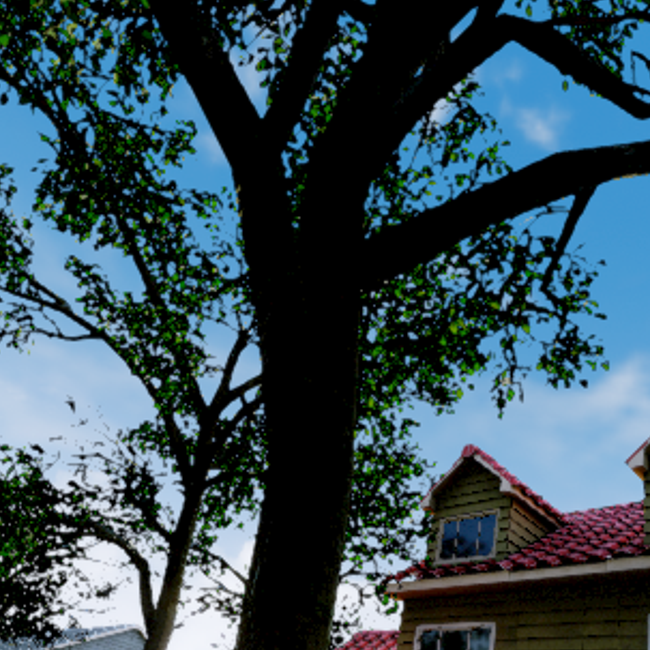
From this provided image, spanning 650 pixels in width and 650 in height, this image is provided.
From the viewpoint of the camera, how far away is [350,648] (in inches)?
722

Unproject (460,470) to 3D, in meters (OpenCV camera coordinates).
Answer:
(3.10, 3.35, 14.95)

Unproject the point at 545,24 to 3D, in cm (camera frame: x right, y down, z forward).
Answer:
(151, -192, 488)

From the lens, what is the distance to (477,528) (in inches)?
543

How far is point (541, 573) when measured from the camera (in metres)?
11.4

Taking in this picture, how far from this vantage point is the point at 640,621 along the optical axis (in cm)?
1004

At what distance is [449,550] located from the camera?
14002 mm

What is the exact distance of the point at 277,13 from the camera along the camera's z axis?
9.23m

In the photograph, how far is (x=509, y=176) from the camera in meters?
5.63

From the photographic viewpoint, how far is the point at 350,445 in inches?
174

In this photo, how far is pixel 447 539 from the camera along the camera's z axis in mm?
14232

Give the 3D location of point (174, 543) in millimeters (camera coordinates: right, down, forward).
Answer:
(-3859, 5841, 17874)
